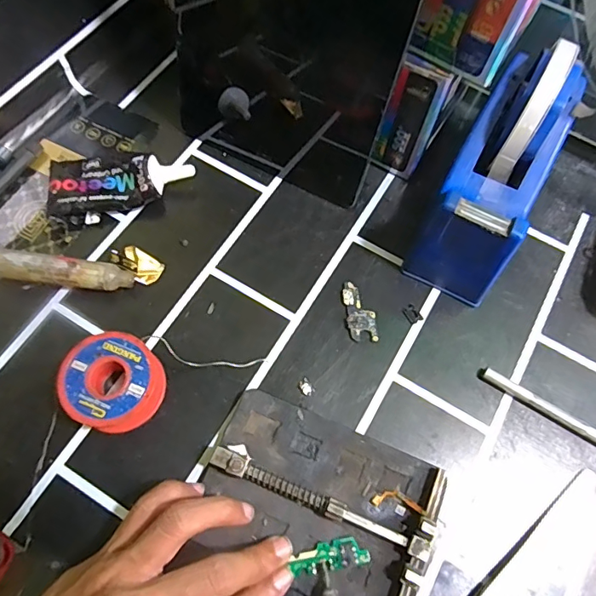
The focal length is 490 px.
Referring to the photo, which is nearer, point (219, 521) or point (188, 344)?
point (219, 521)

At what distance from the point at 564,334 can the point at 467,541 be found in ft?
0.494

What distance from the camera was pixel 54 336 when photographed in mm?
312

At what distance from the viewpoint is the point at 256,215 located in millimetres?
356

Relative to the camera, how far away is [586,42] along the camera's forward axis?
1.084ft

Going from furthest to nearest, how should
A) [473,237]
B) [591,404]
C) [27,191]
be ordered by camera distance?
[27,191] → [591,404] → [473,237]

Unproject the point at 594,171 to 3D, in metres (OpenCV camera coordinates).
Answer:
(0.234, -0.100, 0.387)

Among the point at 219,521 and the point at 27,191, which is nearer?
the point at 219,521

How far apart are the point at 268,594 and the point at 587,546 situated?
18.1cm

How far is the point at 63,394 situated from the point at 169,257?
112 millimetres

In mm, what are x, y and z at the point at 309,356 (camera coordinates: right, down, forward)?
(7, 38, 317)

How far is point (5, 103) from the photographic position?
34.6 cm

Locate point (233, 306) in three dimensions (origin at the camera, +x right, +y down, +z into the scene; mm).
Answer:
(-43, 6, 328)

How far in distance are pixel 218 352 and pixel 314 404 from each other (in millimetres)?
69

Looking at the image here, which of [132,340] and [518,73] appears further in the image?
[518,73]

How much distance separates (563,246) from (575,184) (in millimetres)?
58

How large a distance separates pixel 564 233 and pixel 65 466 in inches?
14.59

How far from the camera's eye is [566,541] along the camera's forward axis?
278mm

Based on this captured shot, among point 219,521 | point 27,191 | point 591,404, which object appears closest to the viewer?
point 219,521

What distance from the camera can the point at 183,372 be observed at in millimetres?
309

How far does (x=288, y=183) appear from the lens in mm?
369

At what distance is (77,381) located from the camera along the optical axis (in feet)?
0.910

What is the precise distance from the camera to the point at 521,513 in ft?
0.924
